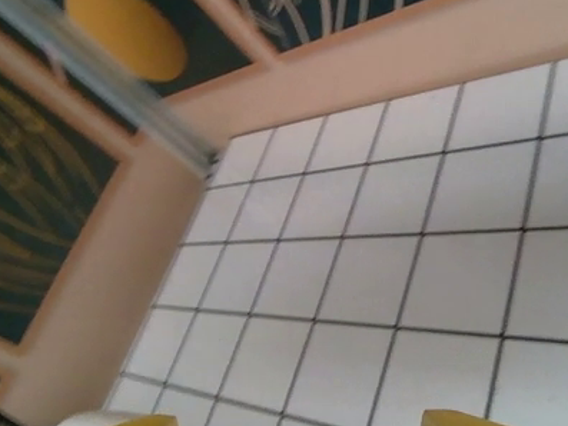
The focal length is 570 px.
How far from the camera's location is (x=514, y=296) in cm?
45.9

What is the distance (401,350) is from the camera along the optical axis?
49.7 cm

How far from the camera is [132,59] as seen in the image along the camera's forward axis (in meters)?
0.83

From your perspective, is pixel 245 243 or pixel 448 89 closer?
pixel 448 89

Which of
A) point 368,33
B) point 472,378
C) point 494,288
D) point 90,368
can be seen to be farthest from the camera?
point 90,368

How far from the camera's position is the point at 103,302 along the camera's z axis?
0.83m

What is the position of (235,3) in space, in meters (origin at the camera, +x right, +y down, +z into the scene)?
(-0.057, -0.245, 0.669)

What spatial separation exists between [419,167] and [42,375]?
56.2cm

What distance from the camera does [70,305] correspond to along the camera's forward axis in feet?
2.60

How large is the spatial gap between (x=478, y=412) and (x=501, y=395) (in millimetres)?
22

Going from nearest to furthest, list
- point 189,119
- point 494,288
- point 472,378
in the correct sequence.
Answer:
point 472,378, point 494,288, point 189,119

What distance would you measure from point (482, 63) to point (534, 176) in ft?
0.55

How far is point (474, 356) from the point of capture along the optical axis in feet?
1.48

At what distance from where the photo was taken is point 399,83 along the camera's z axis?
0.69 metres

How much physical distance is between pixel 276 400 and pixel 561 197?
0.33m

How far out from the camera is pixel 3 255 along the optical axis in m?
0.74

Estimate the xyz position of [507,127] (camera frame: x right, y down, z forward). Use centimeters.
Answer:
(22.3, -8.5, 56.4)

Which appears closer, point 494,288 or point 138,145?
point 494,288

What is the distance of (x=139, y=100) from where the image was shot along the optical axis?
88.4 cm

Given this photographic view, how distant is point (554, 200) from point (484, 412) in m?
0.19

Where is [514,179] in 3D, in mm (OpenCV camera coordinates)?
(214, -31, 524)

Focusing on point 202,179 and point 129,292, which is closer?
point 129,292

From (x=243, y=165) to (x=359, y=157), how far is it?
0.737 ft
